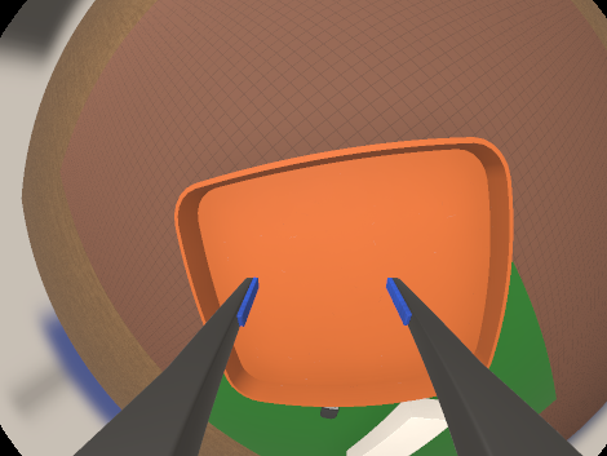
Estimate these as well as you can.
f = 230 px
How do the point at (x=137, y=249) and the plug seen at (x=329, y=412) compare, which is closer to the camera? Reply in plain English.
Checking the point at (x=137, y=249) against the plug seen at (x=329, y=412), the one with less depth is the plug seen at (x=329, y=412).
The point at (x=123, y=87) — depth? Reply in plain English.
In camera coordinates, the point at (x=123, y=87) has a depth of 17.5 cm.
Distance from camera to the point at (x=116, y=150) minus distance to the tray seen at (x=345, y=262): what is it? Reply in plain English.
The difference in camera distance, the point at (x=116, y=150) minus the tray seen at (x=345, y=262), is 3.8 cm.
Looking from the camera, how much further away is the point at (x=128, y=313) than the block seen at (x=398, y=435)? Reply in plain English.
The depth of the point at (x=128, y=313) exceeds that of the block seen at (x=398, y=435) by 8.6 cm.
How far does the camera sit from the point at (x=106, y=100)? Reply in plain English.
Looking through the camera, the point at (x=106, y=100) is about 18.4 cm away.
